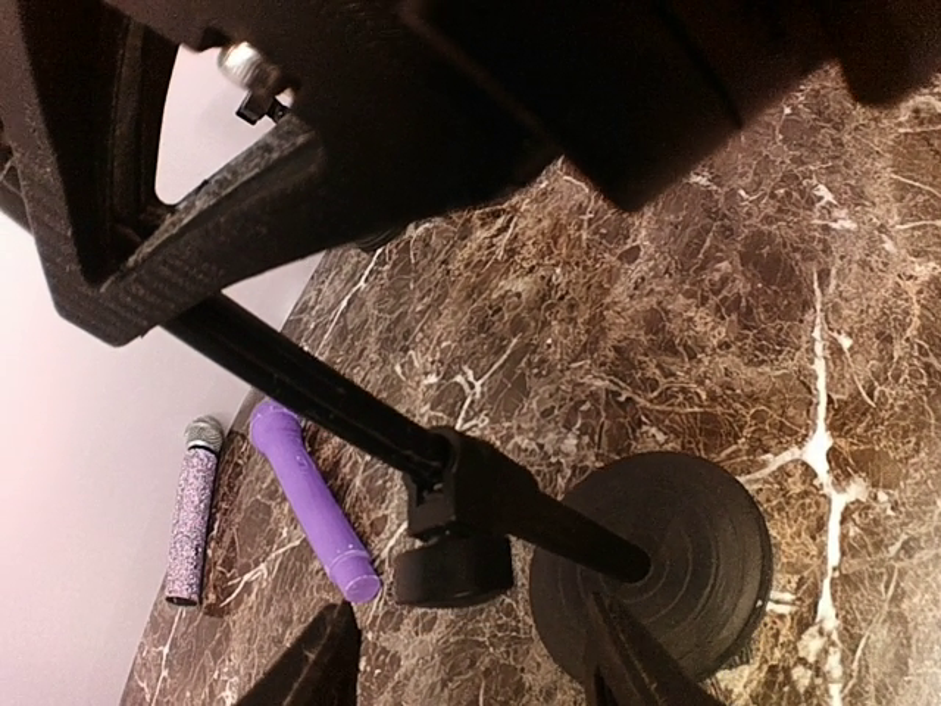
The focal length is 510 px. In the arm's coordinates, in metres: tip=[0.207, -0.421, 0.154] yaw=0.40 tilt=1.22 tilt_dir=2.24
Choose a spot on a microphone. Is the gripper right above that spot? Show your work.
Microphone: at (341, 552)
Going straight down, the gripper lands at: (666, 653)
Error right in the picture: about -0.184 m
Error up in the picture: about 0.081 m
Picture right, in the arm's axes = (cos(yaw), sin(yaw)) = (cos(0.40), sin(0.40)) = (0.921, 0.389)
Picture up, in the arm's axes = (-sin(yaw), cos(yaw)) = (-0.389, 0.921)
Move = error right * picture right + error up * picture up = -0.184 * (0.921, 0.389) + 0.081 * (-0.389, 0.921) = (-0.201, 0.003) m
New position = tip + move = (0.207, -0.421) + (-0.201, 0.003) = (0.006, -0.418) m
Distance to move = sqrt((-0.201)^2 + 0.003^2) = 0.201 m
Lined up (within 0.02 m)? 0.201 >= 0.02, so no
